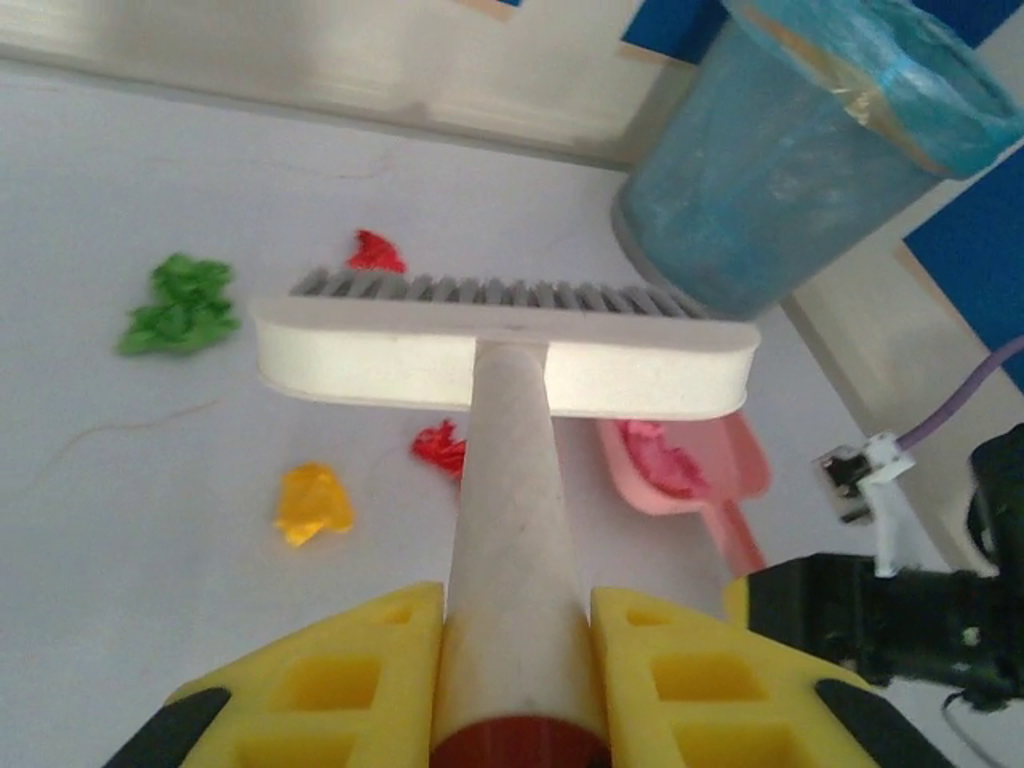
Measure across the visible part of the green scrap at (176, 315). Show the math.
Physical size ~ 6.0 cm
Opposite edges: (175, 255), (178, 352)
Size in the image = sqrt((178 - 175)**2 + (352 - 255)**2) = 97 px
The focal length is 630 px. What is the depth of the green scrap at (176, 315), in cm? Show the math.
Distance = focal length * physical size / size in the image = 630 * 6.0 / 97 = 39.0 cm
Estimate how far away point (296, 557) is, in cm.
34.7
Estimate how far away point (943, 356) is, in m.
0.67
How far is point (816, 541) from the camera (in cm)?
54.8
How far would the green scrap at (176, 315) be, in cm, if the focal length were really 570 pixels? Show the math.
Distance = focal length * physical size / size in the image = 570 * 6.0 / 97 = 35.3 cm
